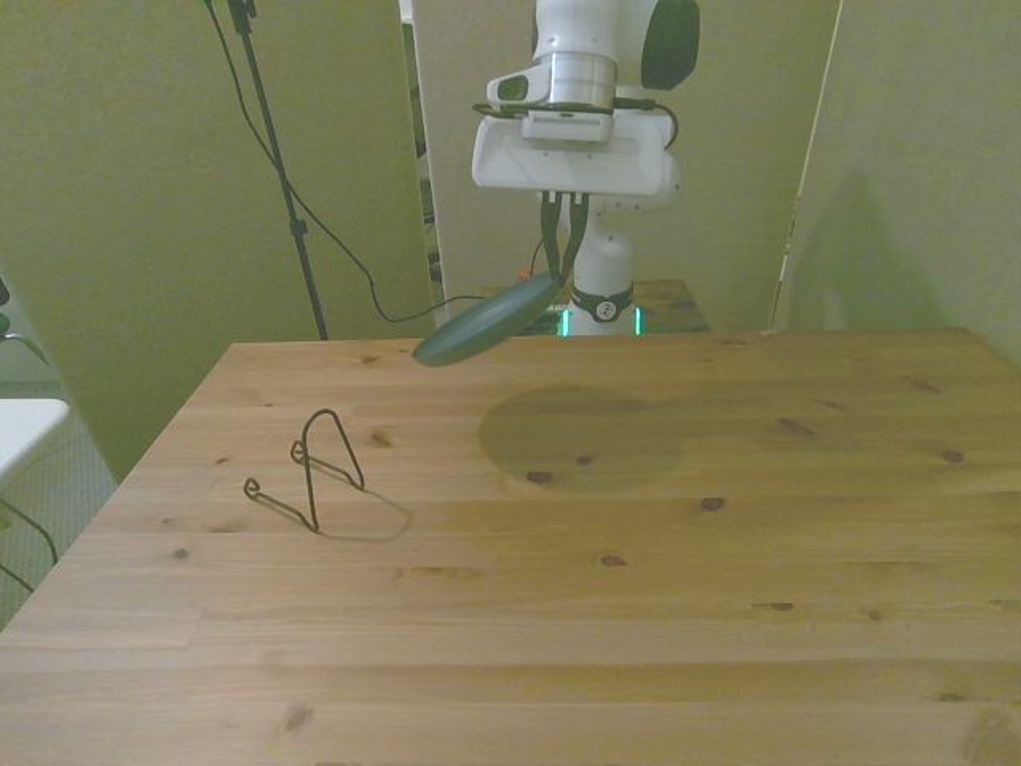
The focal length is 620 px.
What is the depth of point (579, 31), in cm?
58.9
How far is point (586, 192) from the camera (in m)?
0.65
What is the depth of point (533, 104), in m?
0.62
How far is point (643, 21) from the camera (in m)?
0.65
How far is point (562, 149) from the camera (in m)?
0.63
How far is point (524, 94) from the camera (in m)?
0.61
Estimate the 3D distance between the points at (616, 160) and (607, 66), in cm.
8.7
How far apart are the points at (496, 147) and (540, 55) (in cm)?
9.7
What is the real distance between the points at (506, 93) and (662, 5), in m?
0.20
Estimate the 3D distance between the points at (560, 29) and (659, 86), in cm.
15.7
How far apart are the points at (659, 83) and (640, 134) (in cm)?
11.5
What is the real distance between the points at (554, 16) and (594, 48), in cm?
5.0
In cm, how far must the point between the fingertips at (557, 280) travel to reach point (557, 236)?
4.7
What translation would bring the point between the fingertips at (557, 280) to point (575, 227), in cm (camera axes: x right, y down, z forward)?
1.7, -5.2, -2.5
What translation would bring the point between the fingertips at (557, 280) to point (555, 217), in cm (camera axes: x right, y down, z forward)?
-0.4, -6.2, -2.4
